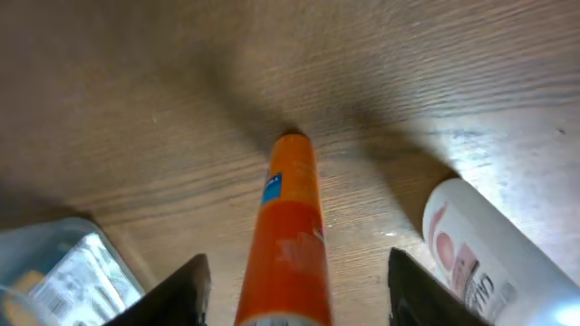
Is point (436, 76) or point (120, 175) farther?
point (120, 175)

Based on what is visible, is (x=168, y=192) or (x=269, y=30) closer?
(x=269, y=30)

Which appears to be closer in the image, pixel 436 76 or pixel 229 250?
pixel 436 76

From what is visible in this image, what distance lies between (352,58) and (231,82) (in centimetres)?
6.8

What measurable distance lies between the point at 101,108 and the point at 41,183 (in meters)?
0.08

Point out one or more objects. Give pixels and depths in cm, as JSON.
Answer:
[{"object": "orange tube", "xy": [292, 225], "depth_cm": 10.1}]

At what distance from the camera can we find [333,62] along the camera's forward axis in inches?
6.33

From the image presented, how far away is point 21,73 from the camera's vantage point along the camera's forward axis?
0.17 metres

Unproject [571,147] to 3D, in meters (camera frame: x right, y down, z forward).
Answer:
(0.171, -0.009, 0.176)

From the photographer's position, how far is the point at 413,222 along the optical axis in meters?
0.20

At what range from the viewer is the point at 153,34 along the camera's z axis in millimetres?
158

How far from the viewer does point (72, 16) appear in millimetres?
156

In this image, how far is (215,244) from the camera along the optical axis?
0.22 m

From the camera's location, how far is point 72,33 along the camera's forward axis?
160mm

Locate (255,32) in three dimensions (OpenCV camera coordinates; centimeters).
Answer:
(-1.7, -6.9, 15.6)

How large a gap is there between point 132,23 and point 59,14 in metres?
0.04

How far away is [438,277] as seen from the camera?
225mm

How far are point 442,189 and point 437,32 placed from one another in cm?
9.2
